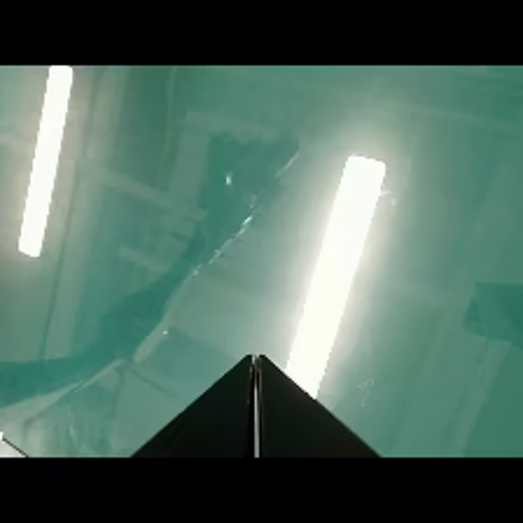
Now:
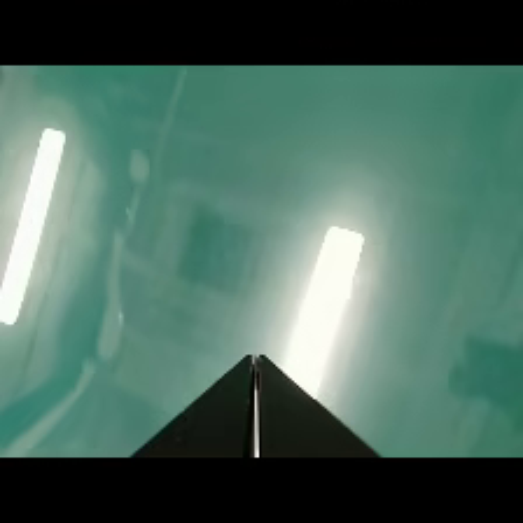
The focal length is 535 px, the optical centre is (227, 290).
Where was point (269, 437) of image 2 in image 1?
on the gripper
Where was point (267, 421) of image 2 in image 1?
on the gripper
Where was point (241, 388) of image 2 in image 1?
on the gripper
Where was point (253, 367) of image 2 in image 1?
on the gripper
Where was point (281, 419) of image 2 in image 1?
on the gripper
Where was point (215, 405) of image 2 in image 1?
on the gripper
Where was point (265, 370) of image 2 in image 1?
on the gripper
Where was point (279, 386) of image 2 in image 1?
on the gripper
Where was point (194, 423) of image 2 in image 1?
on the gripper
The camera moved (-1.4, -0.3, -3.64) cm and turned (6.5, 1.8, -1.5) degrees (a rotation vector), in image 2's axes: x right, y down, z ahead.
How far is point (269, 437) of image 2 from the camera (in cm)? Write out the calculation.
Match in image 1: it moves with the camera, so can't triangulate
Estimated depth ≈ 11.5 cm
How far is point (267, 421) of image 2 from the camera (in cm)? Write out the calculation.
Match in image 1: it moves with the camera, so can't triangulate
Estimated depth ≈ 12.3 cm
